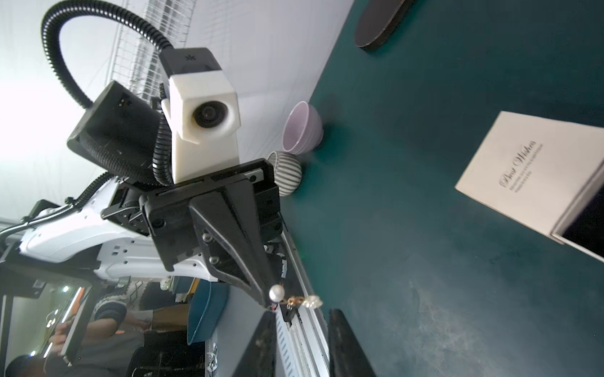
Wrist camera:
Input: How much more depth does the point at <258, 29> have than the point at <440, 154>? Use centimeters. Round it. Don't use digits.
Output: twenty-six centimetres
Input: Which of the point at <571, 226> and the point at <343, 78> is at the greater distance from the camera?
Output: the point at <343, 78>
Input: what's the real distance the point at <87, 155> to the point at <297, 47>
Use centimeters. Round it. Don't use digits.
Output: fifty-five centimetres
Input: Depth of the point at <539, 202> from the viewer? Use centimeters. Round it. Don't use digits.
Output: twenty centimetres
